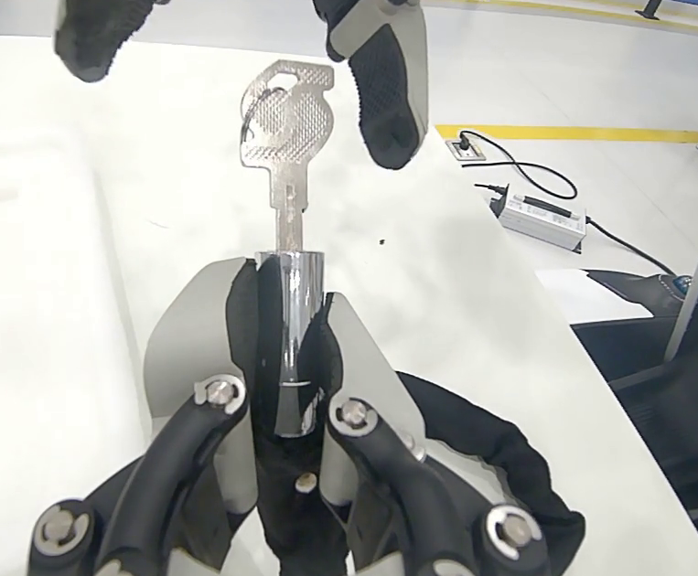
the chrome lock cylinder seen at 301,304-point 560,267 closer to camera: The chrome lock cylinder seen at 301,304.
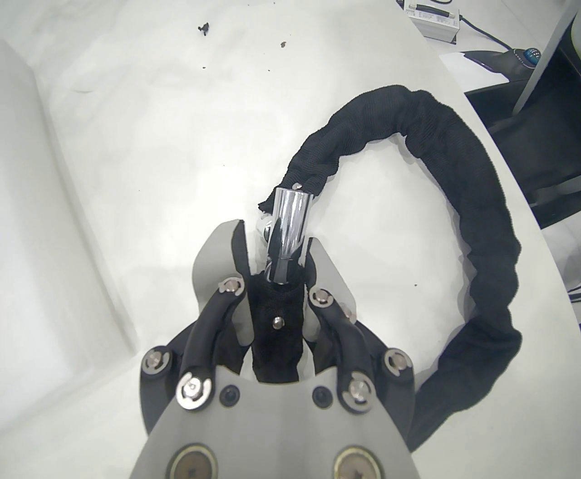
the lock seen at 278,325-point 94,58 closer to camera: The lock seen at 278,325.
